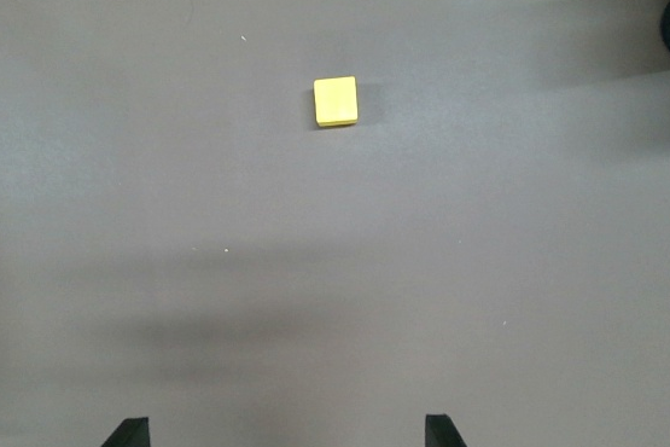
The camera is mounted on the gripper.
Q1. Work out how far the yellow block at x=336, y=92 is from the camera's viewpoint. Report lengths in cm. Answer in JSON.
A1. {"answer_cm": 55.4}

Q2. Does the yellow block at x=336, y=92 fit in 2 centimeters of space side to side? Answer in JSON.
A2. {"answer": false}

